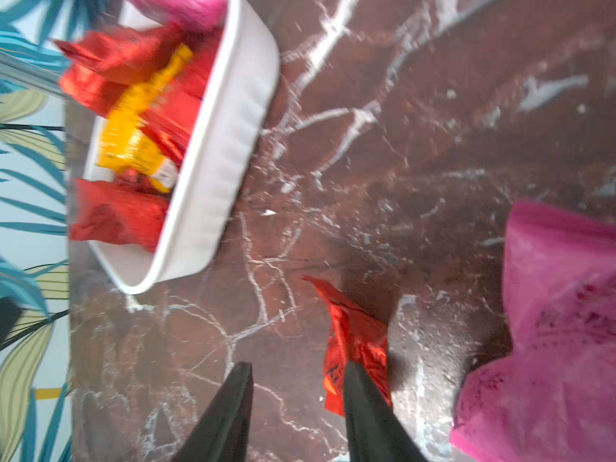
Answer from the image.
Question: Find the distance between the point at 173,427 and the camera.
Answer: 27.7 cm

Question: So which is further, the pink tea bag near 580,339 or the red tea bag near 357,339?
Answer: The red tea bag

Question: How much distance separates the camera from the point at 183,388?
Answer: 27.1 cm

